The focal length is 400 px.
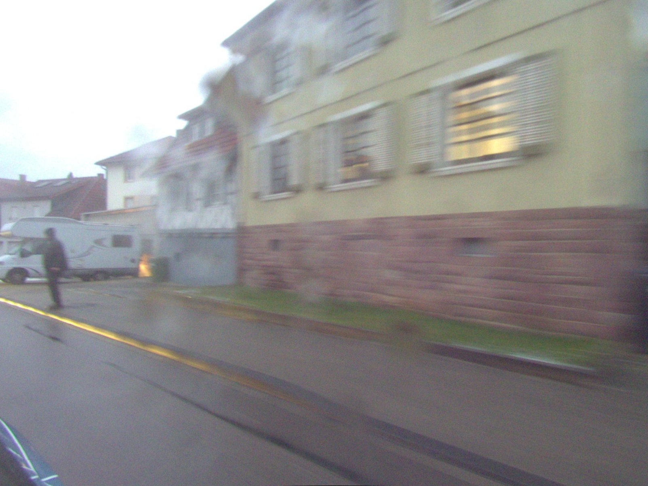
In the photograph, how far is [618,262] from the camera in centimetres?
527

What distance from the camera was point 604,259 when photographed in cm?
530

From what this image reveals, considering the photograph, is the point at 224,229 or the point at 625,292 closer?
the point at 625,292

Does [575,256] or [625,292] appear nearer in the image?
[625,292]

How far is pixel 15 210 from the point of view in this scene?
44.0m

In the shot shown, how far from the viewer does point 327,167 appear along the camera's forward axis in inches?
382

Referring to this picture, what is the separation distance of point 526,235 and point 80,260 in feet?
64.4

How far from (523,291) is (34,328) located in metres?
9.13

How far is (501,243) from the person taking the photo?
6488 mm

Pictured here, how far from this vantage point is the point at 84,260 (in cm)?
1951

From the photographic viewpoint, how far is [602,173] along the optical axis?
5391mm

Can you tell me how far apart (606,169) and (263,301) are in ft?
23.1

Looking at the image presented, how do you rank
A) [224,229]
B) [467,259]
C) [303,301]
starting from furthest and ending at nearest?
[224,229] → [303,301] → [467,259]

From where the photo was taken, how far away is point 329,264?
9.50m

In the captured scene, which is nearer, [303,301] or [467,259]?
[467,259]

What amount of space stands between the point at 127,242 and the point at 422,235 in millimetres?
17949

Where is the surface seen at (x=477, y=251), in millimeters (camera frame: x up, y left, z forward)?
(-138, -2697, 6999)

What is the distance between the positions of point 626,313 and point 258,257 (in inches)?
356

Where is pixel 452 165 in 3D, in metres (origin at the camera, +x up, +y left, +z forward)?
(1.35, -2.30, 7.14)

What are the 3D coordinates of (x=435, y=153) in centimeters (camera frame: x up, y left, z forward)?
(160, -206, 737)

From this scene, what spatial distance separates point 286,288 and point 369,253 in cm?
314

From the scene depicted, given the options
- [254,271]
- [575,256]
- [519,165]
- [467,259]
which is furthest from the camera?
[254,271]

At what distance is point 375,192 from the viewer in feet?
28.1
